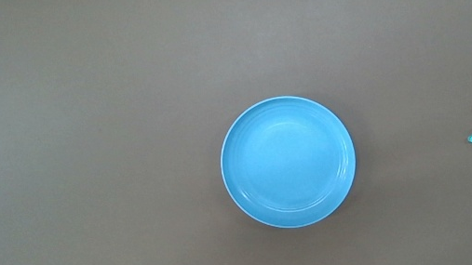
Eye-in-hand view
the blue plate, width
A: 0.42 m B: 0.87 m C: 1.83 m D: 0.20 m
D

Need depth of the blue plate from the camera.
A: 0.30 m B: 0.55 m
B

